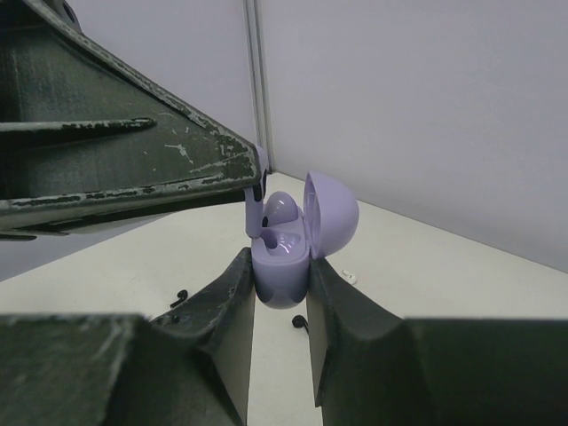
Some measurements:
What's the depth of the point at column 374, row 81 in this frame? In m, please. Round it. Roughly 0.63 metres from the viewpoint.
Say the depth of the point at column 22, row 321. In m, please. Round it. 0.03 metres or so.
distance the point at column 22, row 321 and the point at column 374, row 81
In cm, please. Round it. They're about 68 centimetres apart.
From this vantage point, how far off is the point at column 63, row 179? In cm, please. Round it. Close to 10 centimetres.
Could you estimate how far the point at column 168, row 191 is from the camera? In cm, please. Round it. About 10 centimetres from the camera.
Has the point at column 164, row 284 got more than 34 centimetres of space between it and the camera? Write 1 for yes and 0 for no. 1
